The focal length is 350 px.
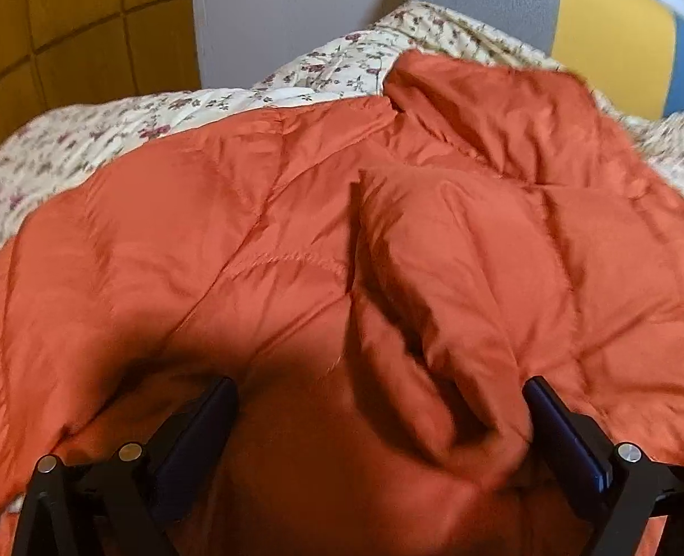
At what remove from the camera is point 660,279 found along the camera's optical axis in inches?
5.05

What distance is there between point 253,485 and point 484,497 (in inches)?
2.63

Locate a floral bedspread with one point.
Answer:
(72, 146)

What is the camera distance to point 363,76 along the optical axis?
43.9cm

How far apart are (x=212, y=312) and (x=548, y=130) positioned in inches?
7.77

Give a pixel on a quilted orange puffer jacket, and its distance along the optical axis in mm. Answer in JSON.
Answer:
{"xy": [493, 258], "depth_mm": 119}

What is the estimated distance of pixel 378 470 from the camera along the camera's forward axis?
85 mm

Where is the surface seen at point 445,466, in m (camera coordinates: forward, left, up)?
(0.082, -0.027, -0.052)

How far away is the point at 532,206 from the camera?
0.146 meters

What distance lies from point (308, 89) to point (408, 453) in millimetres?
332

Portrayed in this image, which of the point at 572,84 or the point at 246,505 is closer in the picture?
the point at 246,505

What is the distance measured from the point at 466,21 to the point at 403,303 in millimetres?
866

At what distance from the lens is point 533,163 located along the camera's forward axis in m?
0.167

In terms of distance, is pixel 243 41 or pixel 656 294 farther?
pixel 243 41

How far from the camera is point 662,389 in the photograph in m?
0.092

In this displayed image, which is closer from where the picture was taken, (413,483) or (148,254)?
(413,483)

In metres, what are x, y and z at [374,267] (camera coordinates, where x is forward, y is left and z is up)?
(0.119, -0.011, 0.004)

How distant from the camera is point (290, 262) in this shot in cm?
12.5

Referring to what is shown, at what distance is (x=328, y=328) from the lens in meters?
0.114
